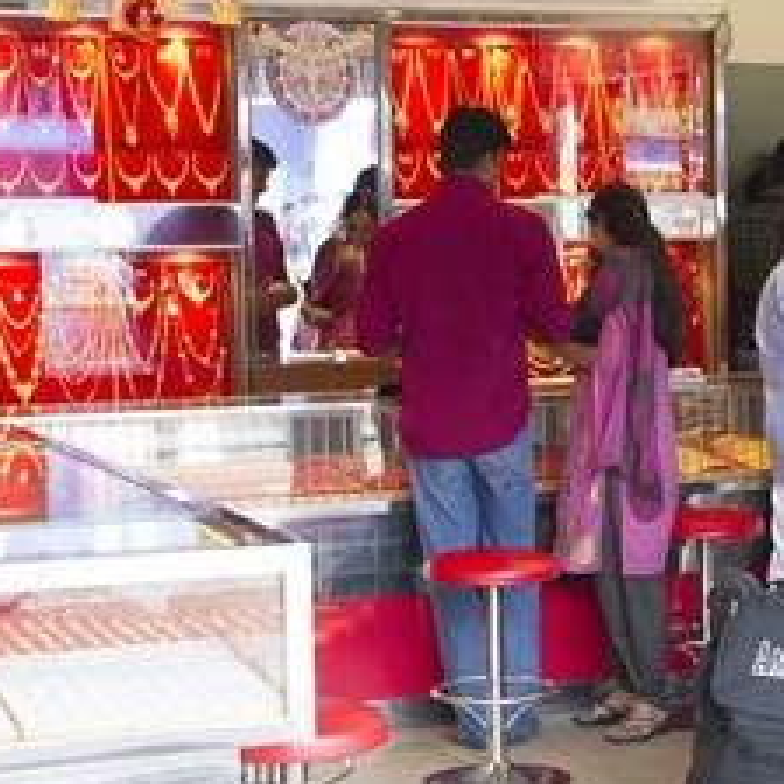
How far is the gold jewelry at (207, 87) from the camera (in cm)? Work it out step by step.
Edges: (205, 39), (207, 149)
True span ≈ 40.2 cm
Apparent span = √((207 − 205)² + (149 − 39)²) = 110 px
Focal length ≈ 2330 px
Distance from the camera = focal length × true span ÷ apparent span = 2330 × 40.2 ÷ 110 = 851.5 cm
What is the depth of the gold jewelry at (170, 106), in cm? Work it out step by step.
Edges: (169, 36), (172, 141)
True span ≈ 38.7 cm
Apparent span = √((172 − 169)² + (141 − 36)²) = 105 px
Distance from the camera = focal length × true span ÷ apparent span = 2330 × 38.7 ÷ 105 = 858.8 cm
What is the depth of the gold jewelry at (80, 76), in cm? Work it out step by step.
Edges: (87, 38), (87, 126)
True span ≈ 31.9 cm
Apparent span = 126 − 38 = 88 px
Distance from the camera = focal length × true span ÷ apparent span = 2330 × 31.9 ÷ 88 = 844.6 cm
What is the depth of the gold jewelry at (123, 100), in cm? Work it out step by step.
Edges: (121, 39), (118, 148)
True span ≈ 40.1 cm
Apparent span = √((121 − 118)² + (148 − 39)²) = 109 px
Distance from the camera = focal length × true span ÷ apparent span = 2330 × 40.1 ÷ 109 = 857.2 cm
